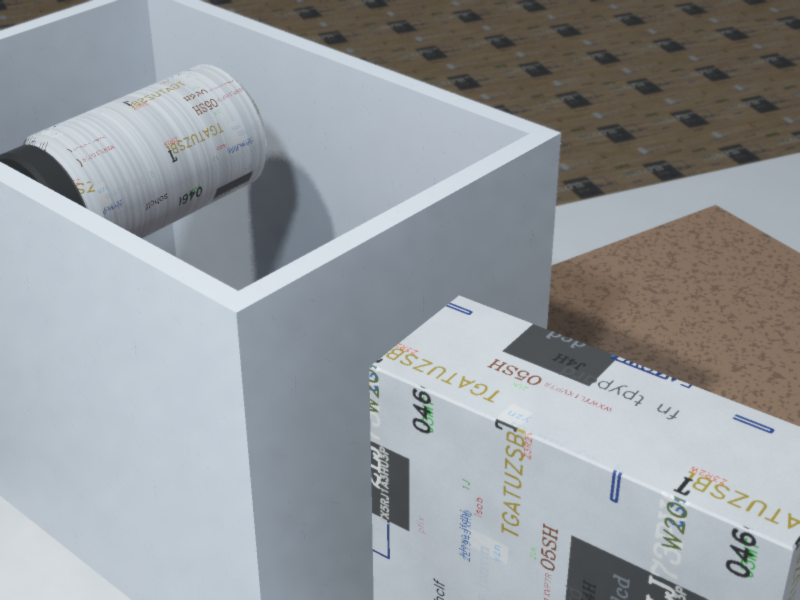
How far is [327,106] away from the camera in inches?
27.39

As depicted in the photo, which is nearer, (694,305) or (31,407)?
(31,407)

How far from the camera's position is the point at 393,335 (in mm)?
566

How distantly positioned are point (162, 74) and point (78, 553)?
0.942 feet

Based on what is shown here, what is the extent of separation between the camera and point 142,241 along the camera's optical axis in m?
0.526

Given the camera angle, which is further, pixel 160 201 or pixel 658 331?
pixel 658 331

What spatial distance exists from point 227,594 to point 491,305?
0.586 feet

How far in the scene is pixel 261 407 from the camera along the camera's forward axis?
0.515m

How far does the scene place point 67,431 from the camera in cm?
62.9

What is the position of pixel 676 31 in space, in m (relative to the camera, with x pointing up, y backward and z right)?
(0.758, -3.710, 0.780)

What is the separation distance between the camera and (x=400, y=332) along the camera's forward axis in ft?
1.866

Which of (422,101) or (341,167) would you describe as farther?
(341,167)

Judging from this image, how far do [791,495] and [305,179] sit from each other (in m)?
0.383

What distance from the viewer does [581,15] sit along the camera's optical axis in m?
3.814

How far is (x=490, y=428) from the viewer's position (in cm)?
45.8

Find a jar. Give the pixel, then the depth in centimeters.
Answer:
(152, 151), 62.8 centimeters

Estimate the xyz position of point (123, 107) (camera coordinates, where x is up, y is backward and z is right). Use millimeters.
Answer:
(93, -638, -134)

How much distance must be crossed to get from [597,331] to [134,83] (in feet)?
1.038
